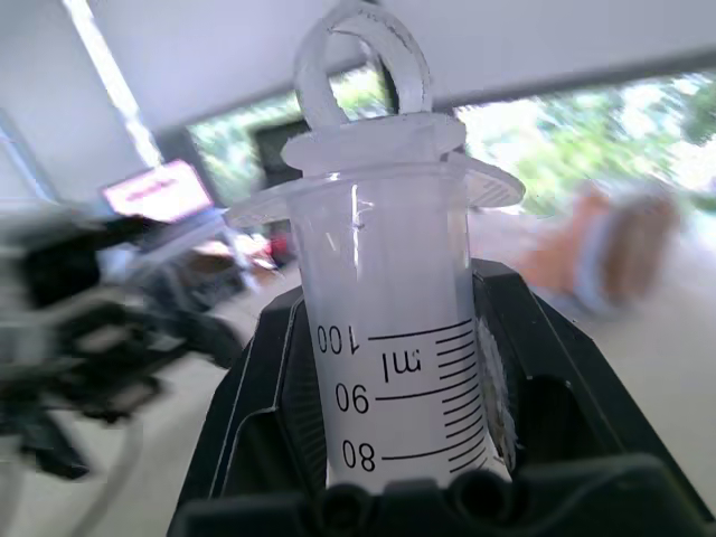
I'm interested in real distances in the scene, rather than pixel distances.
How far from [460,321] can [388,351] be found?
0.047 ft

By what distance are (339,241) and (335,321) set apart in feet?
0.047

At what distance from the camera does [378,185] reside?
74 mm

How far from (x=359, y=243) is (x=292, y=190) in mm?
16

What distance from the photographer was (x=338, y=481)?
80 millimetres

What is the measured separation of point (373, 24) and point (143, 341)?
20.7 cm

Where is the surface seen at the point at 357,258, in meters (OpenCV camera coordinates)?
(0.001, -0.002, 0.076)

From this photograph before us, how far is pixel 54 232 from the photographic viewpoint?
0.673 ft

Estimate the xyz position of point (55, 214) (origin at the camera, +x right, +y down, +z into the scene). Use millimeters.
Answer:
(-141, -26, 209)

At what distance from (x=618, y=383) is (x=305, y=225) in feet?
0.180

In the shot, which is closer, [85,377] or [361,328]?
[361,328]

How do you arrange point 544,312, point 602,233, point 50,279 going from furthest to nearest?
point 602,233
point 50,279
point 544,312

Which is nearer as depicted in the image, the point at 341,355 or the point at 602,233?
the point at 341,355

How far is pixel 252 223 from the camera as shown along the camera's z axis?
8.9 centimetres

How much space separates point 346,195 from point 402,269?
0.051ft

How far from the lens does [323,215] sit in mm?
77

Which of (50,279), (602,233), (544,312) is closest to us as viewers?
(544,312)

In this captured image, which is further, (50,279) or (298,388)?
(50,279)

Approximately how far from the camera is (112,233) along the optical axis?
0.229 metres

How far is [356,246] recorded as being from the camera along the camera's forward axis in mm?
76

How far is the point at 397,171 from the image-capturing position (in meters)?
0.074

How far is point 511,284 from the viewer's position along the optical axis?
79 millimetres

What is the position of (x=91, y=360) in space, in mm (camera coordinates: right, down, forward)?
(-127, 45, 215)
